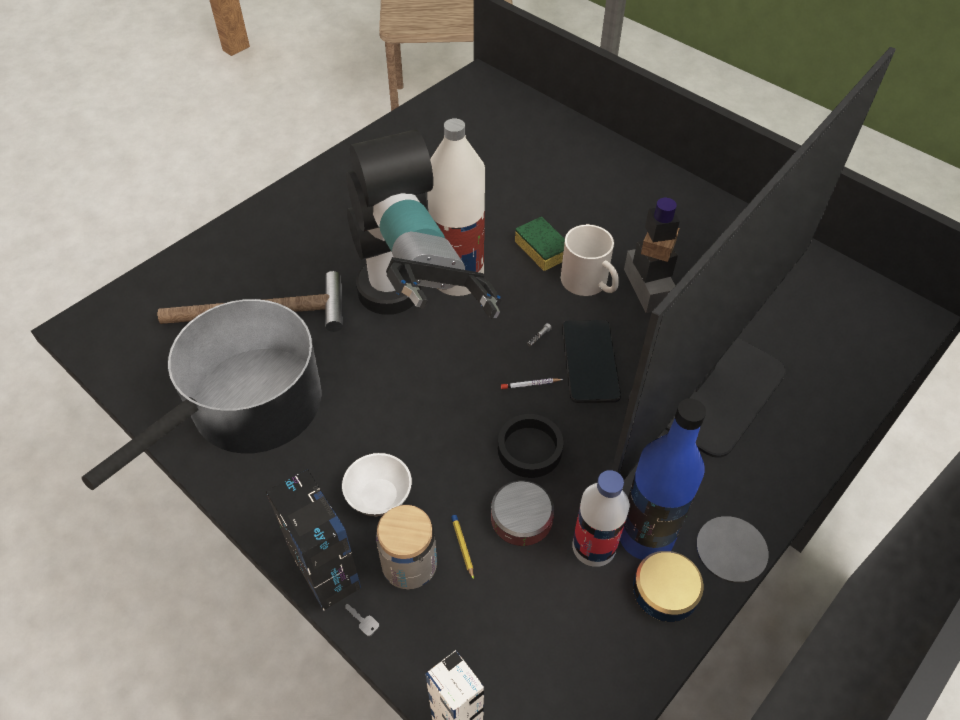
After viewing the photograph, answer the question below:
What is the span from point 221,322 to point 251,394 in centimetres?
11.7

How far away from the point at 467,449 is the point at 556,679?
13.60 inches

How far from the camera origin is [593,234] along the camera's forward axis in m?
1.394

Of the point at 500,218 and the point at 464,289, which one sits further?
the point at 500,218

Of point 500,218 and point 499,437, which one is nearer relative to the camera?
point 499,437

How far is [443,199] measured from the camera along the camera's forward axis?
1.240 metres

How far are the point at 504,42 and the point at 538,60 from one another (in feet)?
0.305

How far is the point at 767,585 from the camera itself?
2027 millimetres

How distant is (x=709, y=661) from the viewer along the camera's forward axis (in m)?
1.915

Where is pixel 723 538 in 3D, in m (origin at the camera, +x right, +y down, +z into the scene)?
(0.329, 0.241, 1.130)

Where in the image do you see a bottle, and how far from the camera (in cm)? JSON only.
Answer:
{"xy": [665, 484], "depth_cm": 96.4}

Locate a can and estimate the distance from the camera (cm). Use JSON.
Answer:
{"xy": [667, 586], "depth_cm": 105.6}

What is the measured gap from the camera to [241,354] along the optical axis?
1.319m

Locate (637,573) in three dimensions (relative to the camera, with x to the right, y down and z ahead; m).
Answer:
(0.201, 0.273, 1.069)

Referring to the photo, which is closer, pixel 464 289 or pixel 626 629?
pixel 626 629

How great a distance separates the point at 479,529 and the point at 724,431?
1.283ft

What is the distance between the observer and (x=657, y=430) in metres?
1.113

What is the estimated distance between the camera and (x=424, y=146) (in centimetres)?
105.6

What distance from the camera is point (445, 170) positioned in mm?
1210
